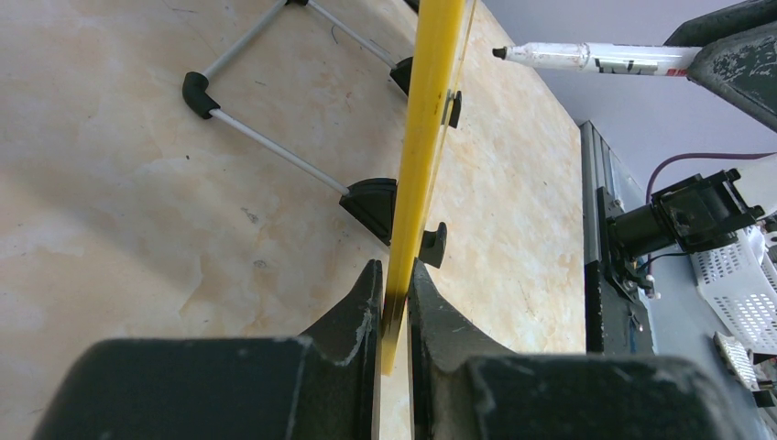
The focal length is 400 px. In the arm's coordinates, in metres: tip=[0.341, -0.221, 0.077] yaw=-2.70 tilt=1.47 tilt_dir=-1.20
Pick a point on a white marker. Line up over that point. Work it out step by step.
White marker: pixel (586, 57)
Spot straight below the gripper: (310, 321)
Gap right in the picture ~ 0.025 m
Gap up in the picture ~ 0.059 m
Picture right, in the arm's axes = (cos(yaw), sin(yaw)) = (cos(-2.70), sin(-2.70)) = (-0.904, -0.427)
Picture up, in the arm's axes = (-sin(yaw), cos(yaw)) = (0.427, -0.904)
Move = gap right * picture right + gap up * picture up = 0.025 * (-0.904, -0.427) + 0.059 * (0.427, -0.904) = (0.003, -0.064) m
Goal = tip + move = (0.341, -0.221) + (0.003, -0.064) = (0.344, -0.285) m
Distance to move = sqrt(0.003**2 + (-0.064)**2) = 0.064 m
Lined up already (within 0.02 m)? 0.064 >= 0.02, so no
